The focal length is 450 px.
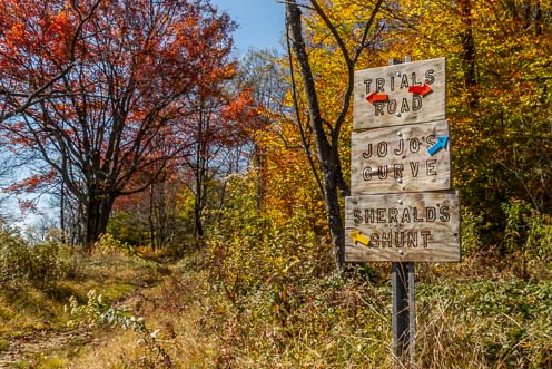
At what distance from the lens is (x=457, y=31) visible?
9698mm

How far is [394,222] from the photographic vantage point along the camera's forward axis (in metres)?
2.89

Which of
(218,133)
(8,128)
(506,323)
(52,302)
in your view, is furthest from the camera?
(218,133)

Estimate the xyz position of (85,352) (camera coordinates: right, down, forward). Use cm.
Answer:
(-210, 185, 495)

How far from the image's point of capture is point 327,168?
5637 mm

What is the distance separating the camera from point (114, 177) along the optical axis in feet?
50.2

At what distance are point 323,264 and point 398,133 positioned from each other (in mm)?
3352

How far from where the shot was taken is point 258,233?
8.83 meters

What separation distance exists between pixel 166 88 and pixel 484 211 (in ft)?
32.6

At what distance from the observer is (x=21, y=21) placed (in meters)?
12.5

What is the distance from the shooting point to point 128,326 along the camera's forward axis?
3.67 m

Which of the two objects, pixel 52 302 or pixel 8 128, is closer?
pixel 52 302

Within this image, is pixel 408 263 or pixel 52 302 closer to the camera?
pixel 408 263

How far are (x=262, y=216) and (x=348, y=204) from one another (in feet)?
24.9

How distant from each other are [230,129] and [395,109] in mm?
13916

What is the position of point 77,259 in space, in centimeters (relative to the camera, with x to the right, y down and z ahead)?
(-446, 168, 1016)

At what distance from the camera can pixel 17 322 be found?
5.78 metres

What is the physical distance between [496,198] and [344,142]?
12.0ft

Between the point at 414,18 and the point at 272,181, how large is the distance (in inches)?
212

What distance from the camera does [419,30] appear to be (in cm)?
1043

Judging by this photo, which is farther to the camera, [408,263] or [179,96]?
[179,96]

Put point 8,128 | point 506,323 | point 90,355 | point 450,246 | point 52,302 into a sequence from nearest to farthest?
point 450,246 < point 506,323 < point 90,355 < point 52,302 < point 8,128

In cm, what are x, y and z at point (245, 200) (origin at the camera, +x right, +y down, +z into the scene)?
(-71, 37, 1056)
